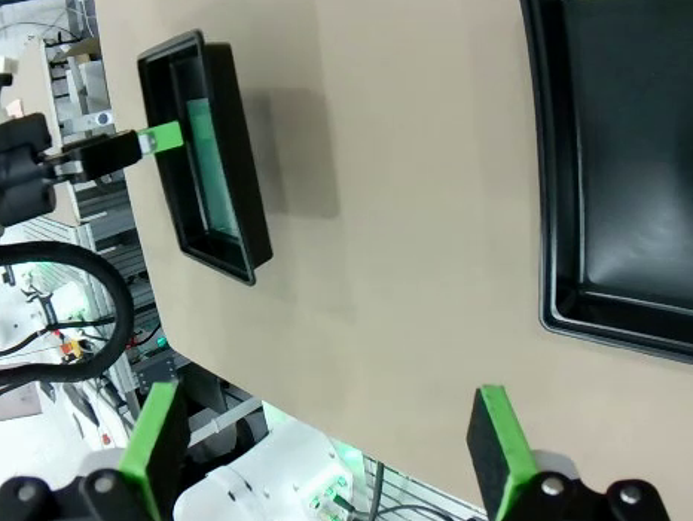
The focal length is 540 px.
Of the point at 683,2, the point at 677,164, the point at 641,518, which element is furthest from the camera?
the point at 677,164

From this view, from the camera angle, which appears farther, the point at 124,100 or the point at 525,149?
the point at 124,100

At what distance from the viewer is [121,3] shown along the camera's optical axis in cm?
55.6

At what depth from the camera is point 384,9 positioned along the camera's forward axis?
0.314 m

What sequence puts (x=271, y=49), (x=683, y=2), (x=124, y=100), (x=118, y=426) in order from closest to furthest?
(x=683, y=2), (x=271, y=49), (x=124, y=100), (x=118, y=426)

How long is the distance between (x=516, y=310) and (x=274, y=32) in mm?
273

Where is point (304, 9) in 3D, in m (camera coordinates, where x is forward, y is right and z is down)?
(0.361, -0.030, -0.182)

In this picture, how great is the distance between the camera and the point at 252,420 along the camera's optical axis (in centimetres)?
243.9

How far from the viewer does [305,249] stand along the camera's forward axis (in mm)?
451

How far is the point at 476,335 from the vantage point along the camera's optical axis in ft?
1.147

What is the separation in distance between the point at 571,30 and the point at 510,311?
0.171 meters

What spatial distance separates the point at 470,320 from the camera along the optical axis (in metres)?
0.350

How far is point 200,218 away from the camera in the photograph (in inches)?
19.53

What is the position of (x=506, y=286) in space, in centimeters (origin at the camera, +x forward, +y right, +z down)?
(32.2, 9.9, 1.6)

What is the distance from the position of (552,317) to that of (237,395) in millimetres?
2336

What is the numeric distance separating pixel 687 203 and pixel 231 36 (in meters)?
0.374

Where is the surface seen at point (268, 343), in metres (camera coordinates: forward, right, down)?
(0.547, -0.080, 0.086)

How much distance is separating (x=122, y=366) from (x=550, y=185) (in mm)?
1717

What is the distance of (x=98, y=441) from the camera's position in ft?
6.781

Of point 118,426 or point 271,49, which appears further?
point 118,426

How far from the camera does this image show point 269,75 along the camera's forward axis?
1.343 ft

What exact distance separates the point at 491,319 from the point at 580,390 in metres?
0.075

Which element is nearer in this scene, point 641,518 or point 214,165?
point 641,518
